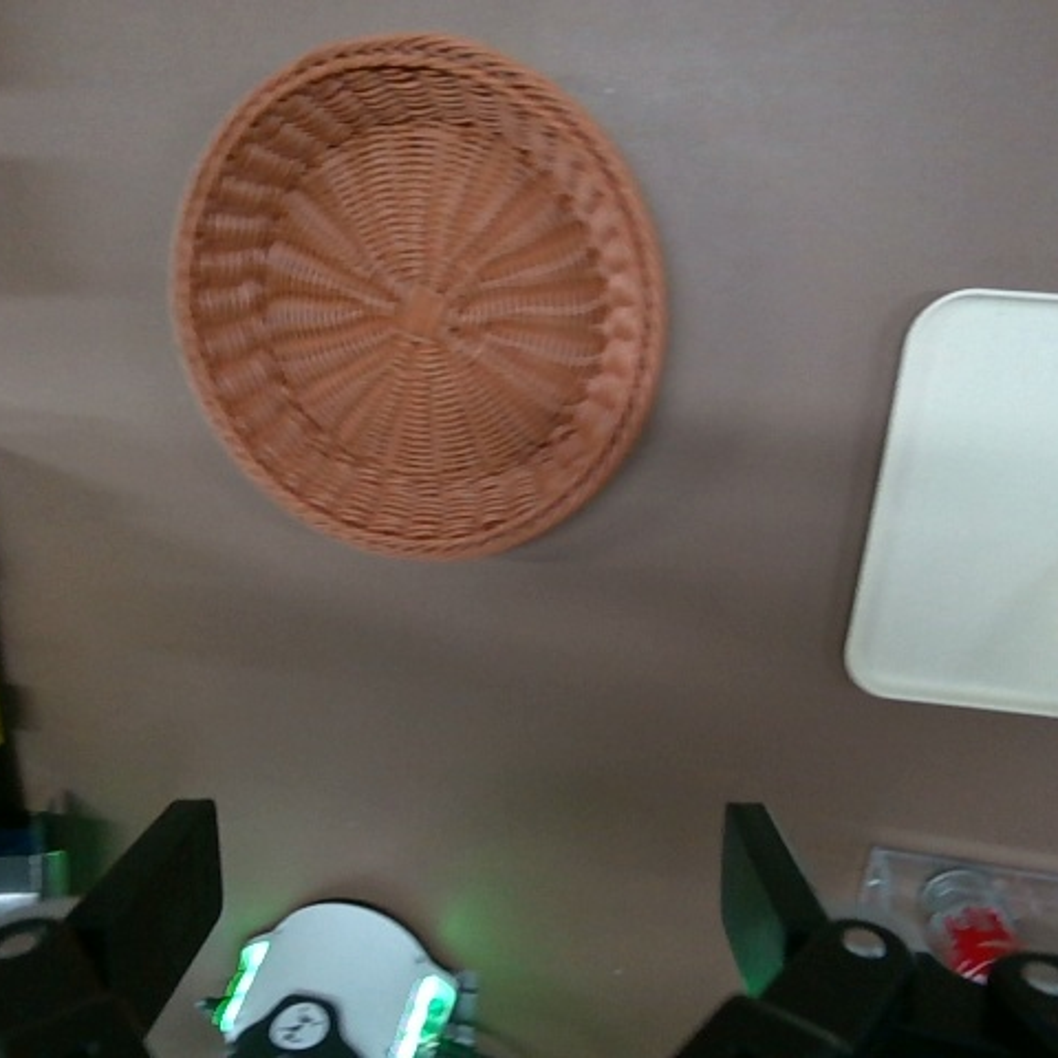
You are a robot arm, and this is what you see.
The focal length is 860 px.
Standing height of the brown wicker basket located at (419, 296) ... 6.0 centimeters
